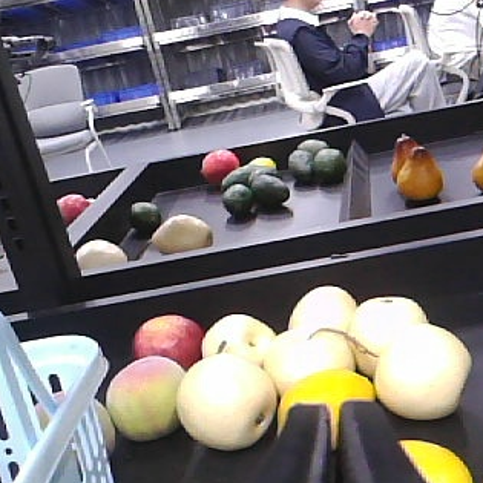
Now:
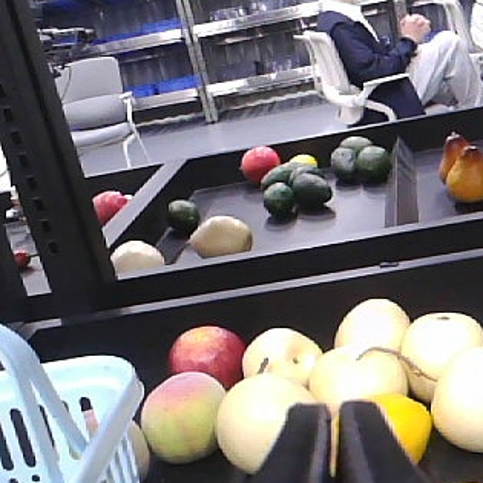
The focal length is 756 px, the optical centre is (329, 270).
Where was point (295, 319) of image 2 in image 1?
[251, 306]
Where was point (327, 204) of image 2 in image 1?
[285, 204]
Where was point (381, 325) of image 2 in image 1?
[330, 310]
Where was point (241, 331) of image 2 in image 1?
[200, 319]
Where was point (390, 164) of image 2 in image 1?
[345, 165]
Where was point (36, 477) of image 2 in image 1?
[8, 450]
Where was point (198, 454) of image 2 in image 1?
[161, 432]
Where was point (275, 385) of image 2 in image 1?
[232, 366]
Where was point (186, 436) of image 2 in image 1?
[149, 414]
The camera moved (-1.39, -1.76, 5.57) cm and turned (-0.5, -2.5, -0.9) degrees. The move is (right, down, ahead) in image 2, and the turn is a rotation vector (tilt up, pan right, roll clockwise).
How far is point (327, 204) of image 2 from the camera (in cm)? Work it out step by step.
In image 1: (285, 204)
Lens distortion: small
Corrected for the turn = (285, 204) rotated by (0.5, 2.5, 0.9) degrees = (319, 197)
Shift in x = 319 - 327 = -8 px, too small to triangulate
Depth: about 133.9 cm
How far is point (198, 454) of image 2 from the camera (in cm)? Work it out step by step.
In image 1: (161, 432)
Lens distortion: small
Corrected for the turn = (161, 432) rotated by (0.5, 2.5, 0.9) degrees = (193, 421)
Shift in y = 421 - 454 = -33 px
Pixels from centre = 421 - 270 = 151 px
Depth = (focal length * move down - pixels from centre * move ahead) / shift = (756 * (-1.76) - 151 * 5.57) / (-33) = (-1330.56 - 841.07) / (-33) = -2171.63 / (-33) = 65.8 cm
